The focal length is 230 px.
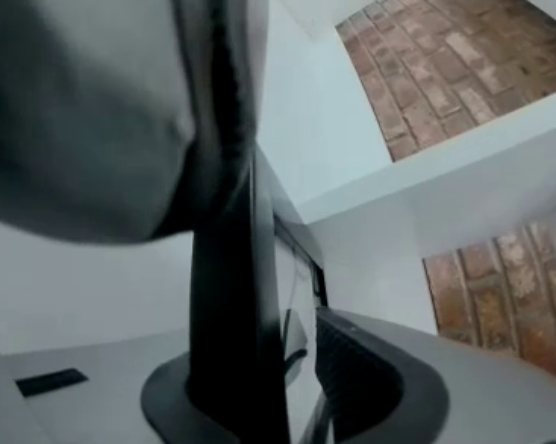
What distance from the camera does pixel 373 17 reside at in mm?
515

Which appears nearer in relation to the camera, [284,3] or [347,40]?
[284,3]

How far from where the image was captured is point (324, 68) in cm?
48.6

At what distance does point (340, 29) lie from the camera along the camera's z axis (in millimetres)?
607

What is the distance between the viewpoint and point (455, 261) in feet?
0.965

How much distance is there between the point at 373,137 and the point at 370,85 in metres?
0.233

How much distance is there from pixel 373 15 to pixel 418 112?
0.458m

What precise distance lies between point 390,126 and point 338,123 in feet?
0.383

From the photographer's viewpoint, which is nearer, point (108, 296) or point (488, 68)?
point (108, 296)

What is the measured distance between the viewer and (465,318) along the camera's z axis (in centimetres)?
26.7

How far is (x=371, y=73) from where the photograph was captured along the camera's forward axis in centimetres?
48.2

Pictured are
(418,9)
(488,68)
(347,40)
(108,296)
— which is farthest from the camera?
(347,40)

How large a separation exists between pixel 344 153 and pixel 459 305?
0.315m

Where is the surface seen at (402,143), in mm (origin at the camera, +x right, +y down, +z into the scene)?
(246, -153, 396)

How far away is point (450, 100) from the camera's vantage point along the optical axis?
0.335 m

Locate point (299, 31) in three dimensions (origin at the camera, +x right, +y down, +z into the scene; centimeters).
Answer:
(5.1, -53.8, 51.4)

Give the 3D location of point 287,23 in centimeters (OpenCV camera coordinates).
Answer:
(1.4, -52.2, 47.2)

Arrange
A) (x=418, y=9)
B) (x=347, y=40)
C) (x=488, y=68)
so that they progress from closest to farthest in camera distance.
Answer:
(x=488, y=68), (x=418, y=9), (x=347, y=40)

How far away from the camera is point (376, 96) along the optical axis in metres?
0.460

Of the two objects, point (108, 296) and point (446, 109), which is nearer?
point (108, 296)

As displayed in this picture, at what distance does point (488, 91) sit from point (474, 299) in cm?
37.4

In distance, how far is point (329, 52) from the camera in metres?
0.492

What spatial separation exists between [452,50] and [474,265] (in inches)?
18.17
